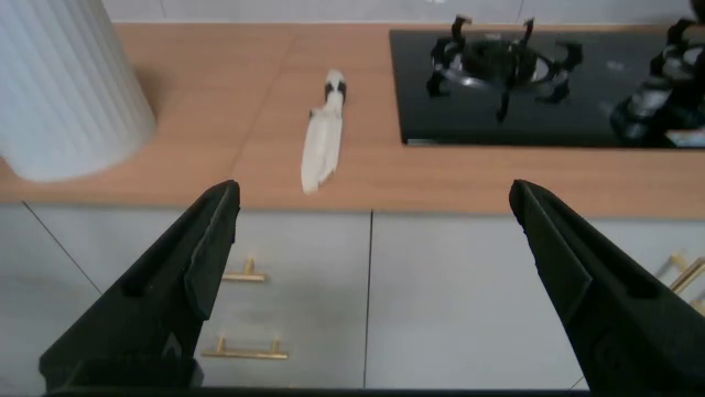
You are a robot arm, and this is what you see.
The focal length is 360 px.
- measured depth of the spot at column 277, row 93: 555 millimeters
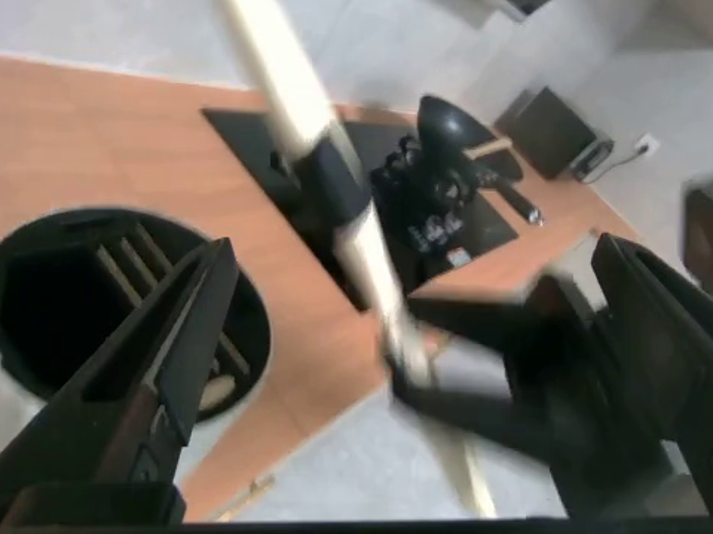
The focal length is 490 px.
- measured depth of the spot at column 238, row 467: 455 millimeters
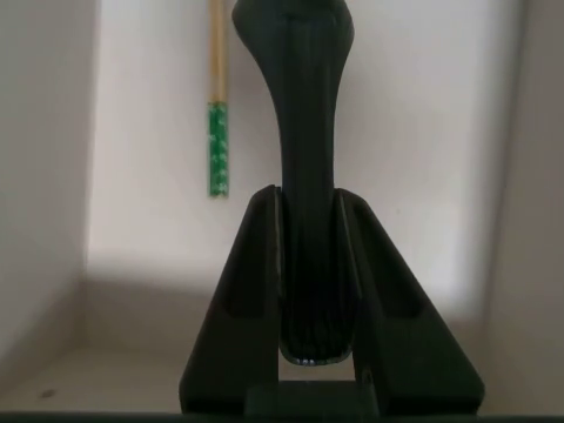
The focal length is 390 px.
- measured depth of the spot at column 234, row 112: 332 millimeters
